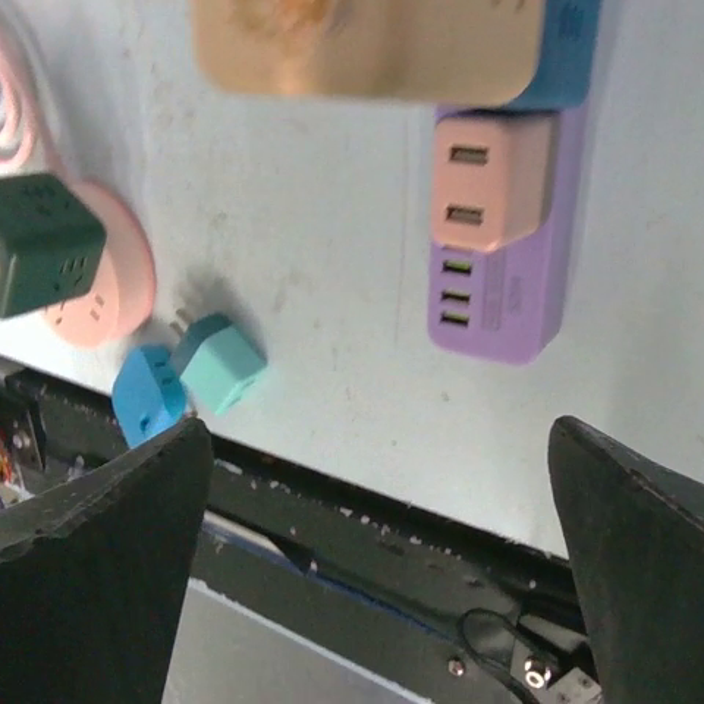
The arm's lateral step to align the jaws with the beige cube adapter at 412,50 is 0.8 cm to the right.
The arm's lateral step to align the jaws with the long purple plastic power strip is 5.2 cm to the right.
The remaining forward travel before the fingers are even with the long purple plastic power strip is 9.3 cm.
